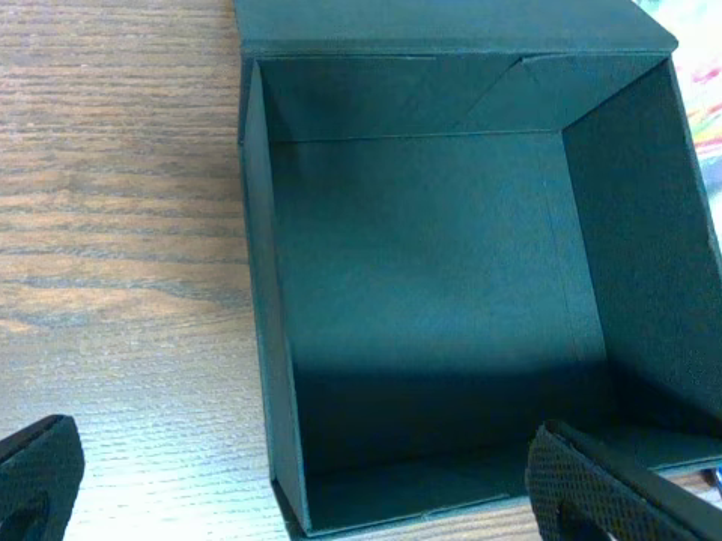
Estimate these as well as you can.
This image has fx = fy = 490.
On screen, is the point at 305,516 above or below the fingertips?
In the shot, the point at 305,516 is below the fingertips.
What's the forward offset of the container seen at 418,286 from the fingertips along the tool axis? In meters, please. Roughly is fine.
Still 0.16 meters.
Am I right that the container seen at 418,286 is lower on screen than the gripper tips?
No.
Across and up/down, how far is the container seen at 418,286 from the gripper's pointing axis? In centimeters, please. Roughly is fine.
Move 6 centimeters right and 5 centimeters down.
